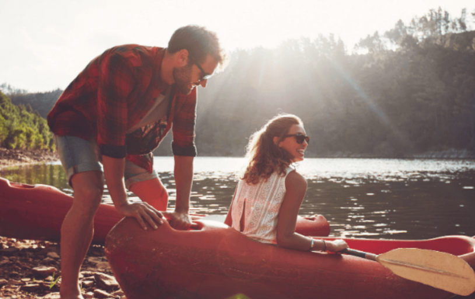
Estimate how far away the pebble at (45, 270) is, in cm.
311.5
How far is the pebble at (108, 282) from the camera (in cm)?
297.9
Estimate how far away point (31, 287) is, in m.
2.719
